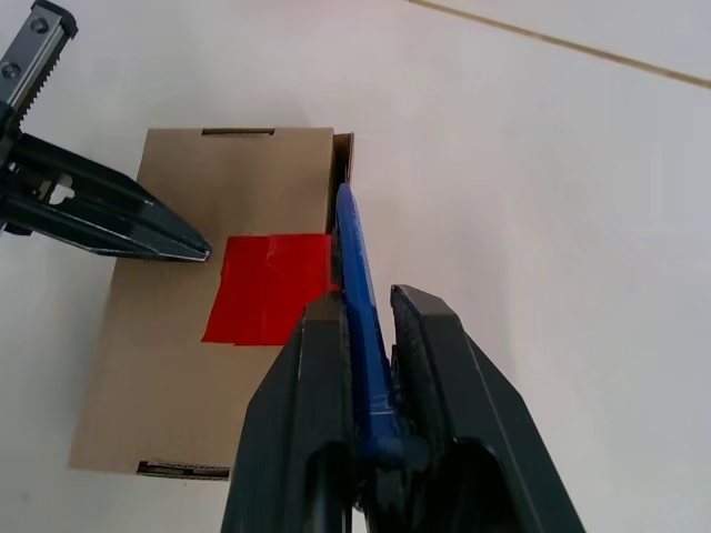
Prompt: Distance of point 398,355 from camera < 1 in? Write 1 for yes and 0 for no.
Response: 0

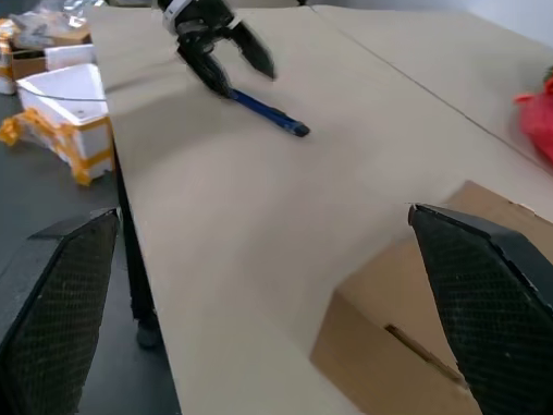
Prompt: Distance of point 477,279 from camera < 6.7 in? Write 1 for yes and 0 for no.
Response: 1

